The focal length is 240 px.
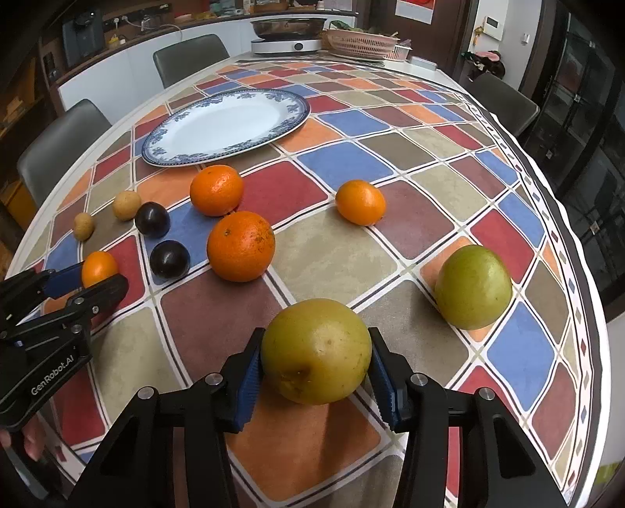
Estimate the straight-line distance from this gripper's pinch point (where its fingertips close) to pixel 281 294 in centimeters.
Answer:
3.2

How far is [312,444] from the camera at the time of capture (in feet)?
0.316

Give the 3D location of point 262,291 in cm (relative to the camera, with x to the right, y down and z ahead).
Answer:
(-3.2, 1.3, 13.9)

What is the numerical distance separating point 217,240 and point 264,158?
0.126 meters

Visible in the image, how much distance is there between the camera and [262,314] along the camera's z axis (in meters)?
0.131

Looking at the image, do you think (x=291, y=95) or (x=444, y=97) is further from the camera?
(x=444, y=97)

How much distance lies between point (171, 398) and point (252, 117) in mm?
303

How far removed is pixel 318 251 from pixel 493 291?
0.352 ft

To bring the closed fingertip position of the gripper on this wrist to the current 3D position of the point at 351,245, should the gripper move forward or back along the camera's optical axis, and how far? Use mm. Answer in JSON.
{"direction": "forward", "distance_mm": 28}

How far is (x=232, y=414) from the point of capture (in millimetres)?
61

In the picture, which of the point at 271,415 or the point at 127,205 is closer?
the point at 271,415

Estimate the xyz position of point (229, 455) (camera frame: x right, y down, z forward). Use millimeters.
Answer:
(-44, 95, 89)

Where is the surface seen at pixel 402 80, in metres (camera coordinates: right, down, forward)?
(0.210, -0.458, 0.425)

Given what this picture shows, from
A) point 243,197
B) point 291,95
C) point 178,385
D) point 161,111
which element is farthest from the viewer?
point 161,111

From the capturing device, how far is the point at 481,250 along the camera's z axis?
10.8cm

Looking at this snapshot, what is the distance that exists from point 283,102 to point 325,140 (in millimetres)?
111

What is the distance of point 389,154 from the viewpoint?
0.220 m

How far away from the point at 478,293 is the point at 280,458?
0.129 m

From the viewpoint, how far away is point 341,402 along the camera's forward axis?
10.8cm

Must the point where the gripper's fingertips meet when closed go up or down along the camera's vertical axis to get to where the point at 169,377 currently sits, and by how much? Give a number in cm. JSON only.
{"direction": "down", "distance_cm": 2.5}

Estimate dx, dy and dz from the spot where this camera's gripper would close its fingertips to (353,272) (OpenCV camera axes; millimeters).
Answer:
(22, -34, 18)

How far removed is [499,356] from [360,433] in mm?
106

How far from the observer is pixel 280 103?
0.266 meters

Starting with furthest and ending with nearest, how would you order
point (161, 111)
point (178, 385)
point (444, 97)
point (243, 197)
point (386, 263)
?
point (444, 97), point (161, 111), point (243, 197), point (386, 263), point (178, 385)

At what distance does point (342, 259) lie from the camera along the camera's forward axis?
15.2 centimetres

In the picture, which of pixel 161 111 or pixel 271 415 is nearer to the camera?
pixel 271 415

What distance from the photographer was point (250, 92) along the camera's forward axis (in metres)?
0.289
